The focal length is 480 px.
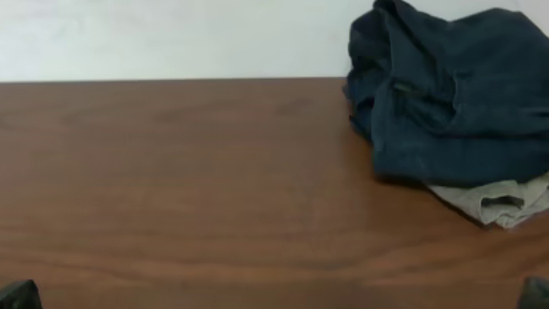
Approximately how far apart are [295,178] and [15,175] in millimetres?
258

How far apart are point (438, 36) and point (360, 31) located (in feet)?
0.268

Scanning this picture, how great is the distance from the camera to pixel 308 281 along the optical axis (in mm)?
327

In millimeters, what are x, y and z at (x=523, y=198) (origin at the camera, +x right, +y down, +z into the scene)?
(183, 33, 353)

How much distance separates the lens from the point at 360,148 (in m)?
0.467

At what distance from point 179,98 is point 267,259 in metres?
0.287

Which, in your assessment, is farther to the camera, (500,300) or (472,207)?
(472,207)

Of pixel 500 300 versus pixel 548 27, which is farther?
pixel 548 27

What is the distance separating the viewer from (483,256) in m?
0.341

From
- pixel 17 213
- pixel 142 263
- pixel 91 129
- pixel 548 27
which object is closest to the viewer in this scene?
pixel 142 263

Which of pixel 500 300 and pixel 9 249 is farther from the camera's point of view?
pixel 9 249

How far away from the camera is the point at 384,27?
506 mm

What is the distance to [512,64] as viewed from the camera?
0.467 metres

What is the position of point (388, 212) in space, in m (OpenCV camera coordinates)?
(0.091, 0.046, 0.386)

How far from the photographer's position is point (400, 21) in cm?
49.9

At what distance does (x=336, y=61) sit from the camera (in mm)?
602

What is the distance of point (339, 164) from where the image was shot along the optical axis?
1.461ft

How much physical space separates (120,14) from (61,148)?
191 mm

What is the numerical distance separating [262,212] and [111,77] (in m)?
0.338

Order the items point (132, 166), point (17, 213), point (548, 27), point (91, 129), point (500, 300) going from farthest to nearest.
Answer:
1. point (548, 27)
2. point (91, 129)
3. point (132, 166)
4. point (17, 213)
5. point (500, 300)

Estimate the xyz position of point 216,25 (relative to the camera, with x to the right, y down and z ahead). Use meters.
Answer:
(-0.070, -0.157, 0.580)

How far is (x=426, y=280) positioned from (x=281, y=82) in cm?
34.5

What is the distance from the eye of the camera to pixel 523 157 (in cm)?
36.5
